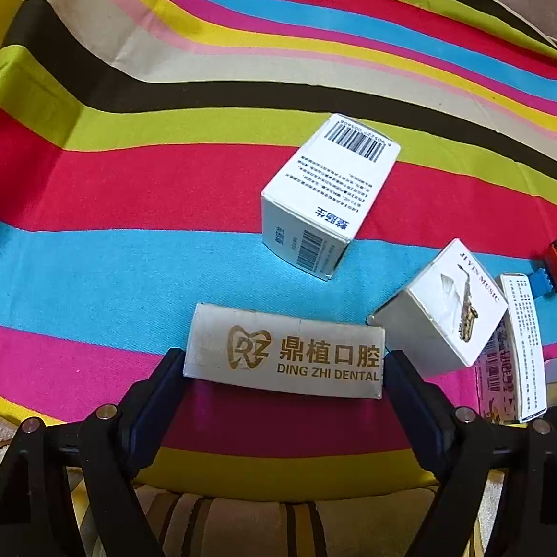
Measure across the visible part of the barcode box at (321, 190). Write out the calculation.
Real span ≈ 3.9 cm
Opposite edges: (281, 168), (366, 216)
Span in pixels = √((366 - 281)² + (216 - 168)²) = 98 px
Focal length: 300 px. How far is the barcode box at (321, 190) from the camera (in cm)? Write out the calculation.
Depth = focal length × real span / span in pixels = 300 × 3.9 / 98 = 11.9 cm
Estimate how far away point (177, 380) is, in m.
0.098
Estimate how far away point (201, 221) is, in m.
0.149
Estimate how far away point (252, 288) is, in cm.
13.6
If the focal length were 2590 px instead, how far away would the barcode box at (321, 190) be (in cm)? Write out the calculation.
Depth = focal length × real span / span in pixels = 2590 × 3.9 / 98 = 103.1 cm
